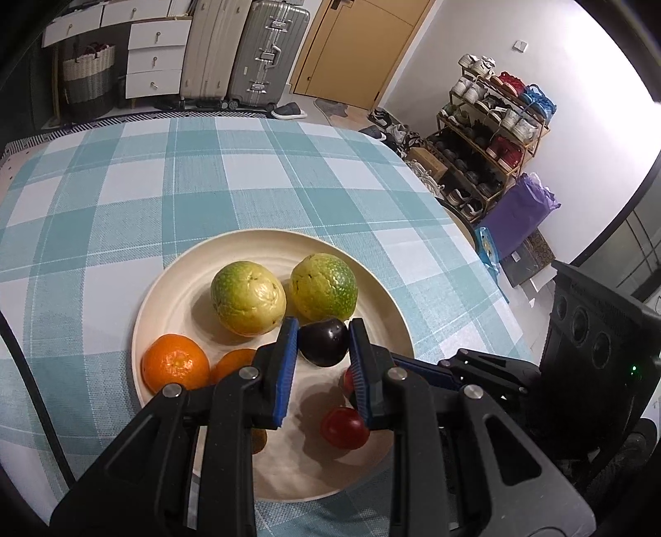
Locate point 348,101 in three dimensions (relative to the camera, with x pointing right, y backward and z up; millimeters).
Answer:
(229, -2057, 1473)

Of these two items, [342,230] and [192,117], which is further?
[192,117]

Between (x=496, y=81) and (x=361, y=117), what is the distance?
1.23 meters

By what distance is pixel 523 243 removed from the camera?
1.21 meters

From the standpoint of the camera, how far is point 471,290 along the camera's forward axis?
303mm

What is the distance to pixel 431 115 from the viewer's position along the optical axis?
176.0cm

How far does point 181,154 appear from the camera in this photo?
260 millimetres

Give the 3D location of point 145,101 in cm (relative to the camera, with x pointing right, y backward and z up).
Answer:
(-105.7, -100.3, 92.8)

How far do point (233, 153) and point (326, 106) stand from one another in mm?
1898

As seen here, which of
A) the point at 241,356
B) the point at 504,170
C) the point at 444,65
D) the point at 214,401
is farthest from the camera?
the point at 444,65

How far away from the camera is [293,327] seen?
11.0 centimetres

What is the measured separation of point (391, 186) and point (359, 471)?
372mm

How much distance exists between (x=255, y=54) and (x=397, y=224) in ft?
4.54

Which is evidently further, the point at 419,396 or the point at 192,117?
the point at 192,117

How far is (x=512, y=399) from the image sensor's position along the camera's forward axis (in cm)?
11.3

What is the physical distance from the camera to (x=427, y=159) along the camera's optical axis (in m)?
1.41

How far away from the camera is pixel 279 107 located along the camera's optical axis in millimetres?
1386
